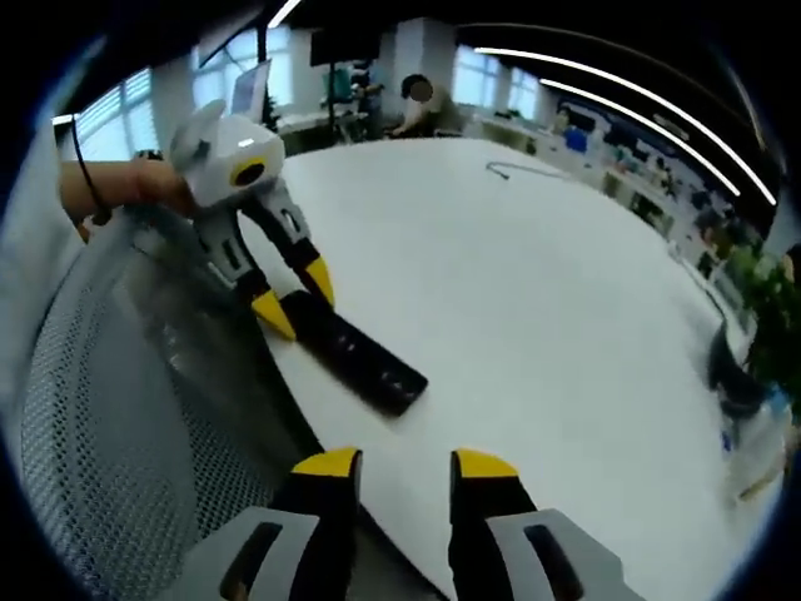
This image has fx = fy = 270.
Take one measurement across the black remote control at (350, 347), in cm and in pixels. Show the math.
Real size: about 3.9 cm
Endpoints: (332, 371), (362, 332)
Size in the image = sqrt((362 - 332)^2 + (371 - 332)^2) = 49 px
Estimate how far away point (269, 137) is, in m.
0.130
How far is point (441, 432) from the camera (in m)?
0.176
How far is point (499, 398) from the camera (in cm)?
19.5
